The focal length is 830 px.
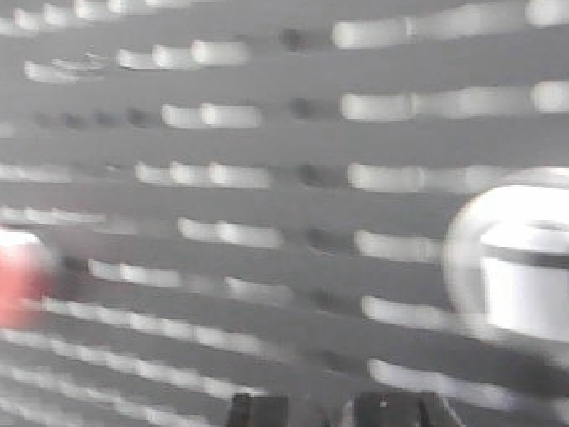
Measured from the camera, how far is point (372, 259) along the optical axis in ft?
0.698

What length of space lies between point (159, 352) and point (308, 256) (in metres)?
0.084

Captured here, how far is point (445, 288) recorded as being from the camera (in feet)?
0.655

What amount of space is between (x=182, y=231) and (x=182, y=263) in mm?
11

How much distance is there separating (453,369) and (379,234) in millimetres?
38

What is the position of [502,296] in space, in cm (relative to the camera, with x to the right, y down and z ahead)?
(4.8, 1.8, 18.0)

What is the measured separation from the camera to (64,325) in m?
0.328

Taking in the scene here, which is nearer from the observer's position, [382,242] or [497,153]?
[497,153]

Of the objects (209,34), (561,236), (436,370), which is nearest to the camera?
(561,236)

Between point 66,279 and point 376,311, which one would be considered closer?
point 376,311

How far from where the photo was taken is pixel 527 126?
17.7 centimetres

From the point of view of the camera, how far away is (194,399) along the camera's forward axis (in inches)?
10.93

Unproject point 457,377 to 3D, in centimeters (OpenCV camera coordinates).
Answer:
(4.3, 4.1, 20.6)

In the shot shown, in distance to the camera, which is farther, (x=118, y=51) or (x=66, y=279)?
(x=66, y=279)

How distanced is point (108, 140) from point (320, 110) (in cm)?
9.2

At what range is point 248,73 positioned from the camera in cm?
22.7

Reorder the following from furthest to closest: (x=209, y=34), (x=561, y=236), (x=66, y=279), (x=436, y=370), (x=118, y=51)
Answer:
(x=66, y=279) > (x=118, y=51) > (x=209, y=34) > (x=436, y=370) > (x=561, y=236)

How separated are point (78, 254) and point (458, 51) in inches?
6.93

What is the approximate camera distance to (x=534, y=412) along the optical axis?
19.3 centimetres

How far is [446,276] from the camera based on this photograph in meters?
0.198

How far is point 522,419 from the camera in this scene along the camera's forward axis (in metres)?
0.196

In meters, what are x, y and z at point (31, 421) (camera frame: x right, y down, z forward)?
(-0.109, 0.091, 0.370)

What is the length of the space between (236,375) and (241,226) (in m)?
0.050
